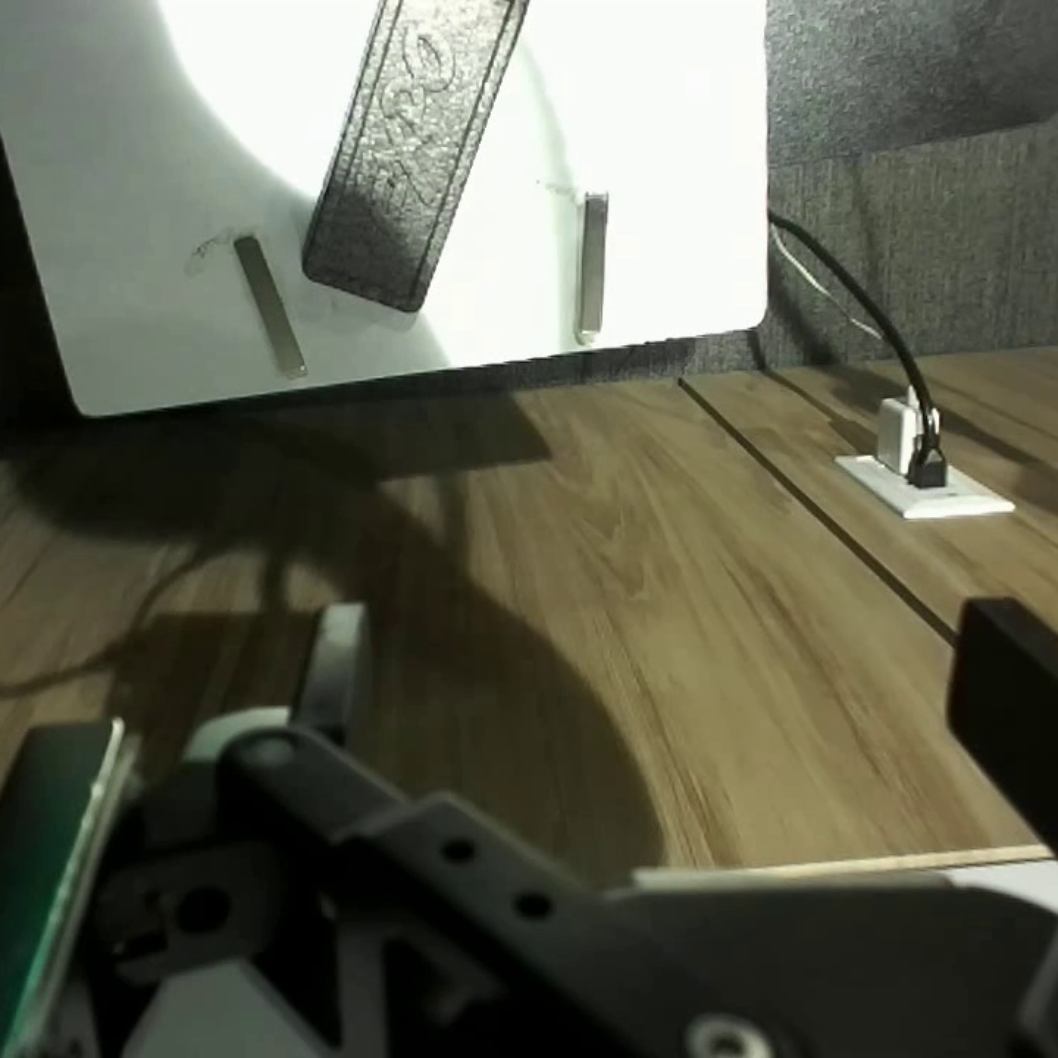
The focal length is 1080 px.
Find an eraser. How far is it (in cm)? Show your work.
Location: (416, 153)
Edge pixels: (346, 116), (475, 159)
Apparent size = sqrt((475 - 346)^2 + (159 - 116)^2) = 136 px
Physical size: about 5.1 cm
Depth = focal length * physical size / apparent size = 1080 * 5.1 / 136 = 40.5 cm
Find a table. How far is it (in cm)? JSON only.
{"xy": [122, 265], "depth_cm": 44.8}
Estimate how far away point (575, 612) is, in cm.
69.9
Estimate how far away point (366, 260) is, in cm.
42.2
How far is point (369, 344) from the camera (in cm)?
45.4
